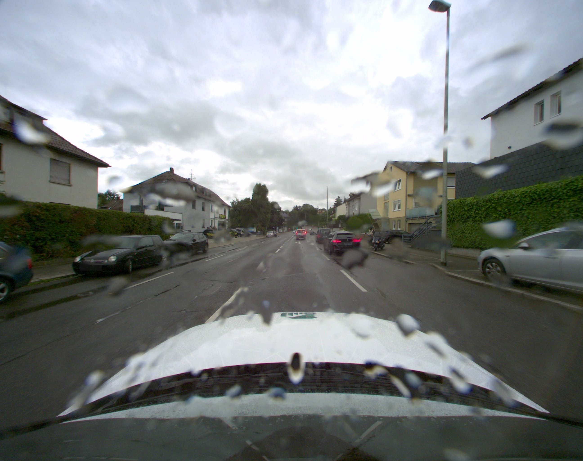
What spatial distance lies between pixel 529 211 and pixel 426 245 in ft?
24.3

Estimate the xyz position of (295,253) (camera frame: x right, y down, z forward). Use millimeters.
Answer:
(22, 1587, 14510)

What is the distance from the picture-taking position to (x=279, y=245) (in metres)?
22.4

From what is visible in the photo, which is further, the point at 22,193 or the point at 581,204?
the point at 22,193

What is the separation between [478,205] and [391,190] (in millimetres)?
23319

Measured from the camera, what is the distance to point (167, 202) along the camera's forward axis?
30.8 m

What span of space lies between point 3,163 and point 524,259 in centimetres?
2271

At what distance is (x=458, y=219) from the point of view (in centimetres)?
1155

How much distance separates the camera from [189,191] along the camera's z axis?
109ft

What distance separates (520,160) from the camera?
9.09 metres

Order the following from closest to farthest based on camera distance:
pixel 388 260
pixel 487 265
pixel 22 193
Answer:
1. pixel 487 265
2. pixel 388 260
3. pixel 22 193

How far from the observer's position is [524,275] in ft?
16.6

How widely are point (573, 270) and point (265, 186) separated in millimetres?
65890

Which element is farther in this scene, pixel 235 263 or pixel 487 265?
pixel 235 263

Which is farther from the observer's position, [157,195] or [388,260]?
[157,195]

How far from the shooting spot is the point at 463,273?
7.01 meters

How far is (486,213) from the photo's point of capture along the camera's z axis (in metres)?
9.85

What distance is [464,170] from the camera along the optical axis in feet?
40.0

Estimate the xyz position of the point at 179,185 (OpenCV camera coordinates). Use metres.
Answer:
(-16.96, -6.26, 31.77)

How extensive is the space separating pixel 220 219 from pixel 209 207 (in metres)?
6.12

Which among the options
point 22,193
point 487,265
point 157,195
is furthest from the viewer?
point 157,195

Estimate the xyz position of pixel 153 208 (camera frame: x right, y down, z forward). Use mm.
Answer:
(-18794, -2678, 28806)

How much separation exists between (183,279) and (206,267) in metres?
2.15
